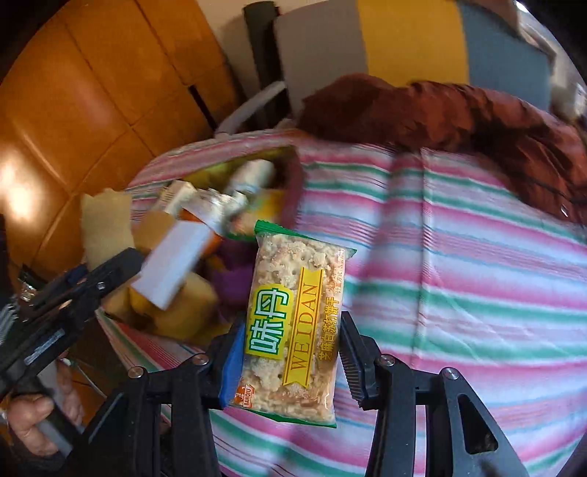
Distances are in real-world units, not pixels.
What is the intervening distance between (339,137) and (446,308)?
29.6 centimetres

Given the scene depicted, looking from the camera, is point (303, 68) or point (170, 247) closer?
point (170, 247)

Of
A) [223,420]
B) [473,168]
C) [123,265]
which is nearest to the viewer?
[123,265]

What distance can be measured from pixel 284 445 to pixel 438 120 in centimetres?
44.0

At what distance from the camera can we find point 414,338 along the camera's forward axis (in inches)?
6.76

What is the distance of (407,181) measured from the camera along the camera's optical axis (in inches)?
10.46

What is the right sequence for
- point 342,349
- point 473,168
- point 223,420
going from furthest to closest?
point 473,168 > point 223,420 > point 342,349

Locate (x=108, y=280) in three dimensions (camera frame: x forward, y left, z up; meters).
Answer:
(0.107, 0.116, -0.014)

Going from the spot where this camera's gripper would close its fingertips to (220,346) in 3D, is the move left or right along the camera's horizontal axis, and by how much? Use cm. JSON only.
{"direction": "left", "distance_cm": 3.0}

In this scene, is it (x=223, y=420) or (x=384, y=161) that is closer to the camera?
(x=223, y=420)

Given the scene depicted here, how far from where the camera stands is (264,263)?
0.377 feet

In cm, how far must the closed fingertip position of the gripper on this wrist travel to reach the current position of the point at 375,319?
10.2

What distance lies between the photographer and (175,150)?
25.85 inches

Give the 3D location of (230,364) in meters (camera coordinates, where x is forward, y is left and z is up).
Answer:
(0.077, 0.023, -0.040)

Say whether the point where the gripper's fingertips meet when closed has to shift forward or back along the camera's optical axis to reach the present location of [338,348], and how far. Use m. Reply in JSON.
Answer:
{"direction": "back", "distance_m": 0.030}

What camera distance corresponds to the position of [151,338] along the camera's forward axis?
0.26m

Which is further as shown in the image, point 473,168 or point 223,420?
point 473,168

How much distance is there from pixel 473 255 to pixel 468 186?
0.12 meters

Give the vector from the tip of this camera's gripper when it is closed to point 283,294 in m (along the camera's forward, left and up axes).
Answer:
(-0.022, 0.005, 0.019)

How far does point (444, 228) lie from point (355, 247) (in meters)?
0.11

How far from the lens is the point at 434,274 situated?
196 mm

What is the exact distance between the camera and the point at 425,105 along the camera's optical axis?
221mm

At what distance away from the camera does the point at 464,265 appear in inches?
7.44

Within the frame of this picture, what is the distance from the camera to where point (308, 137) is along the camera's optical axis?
1.267 feet

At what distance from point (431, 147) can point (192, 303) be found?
398 millimetres

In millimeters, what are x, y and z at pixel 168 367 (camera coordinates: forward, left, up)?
(229, 156, -138)

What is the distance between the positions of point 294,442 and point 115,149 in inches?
46.33
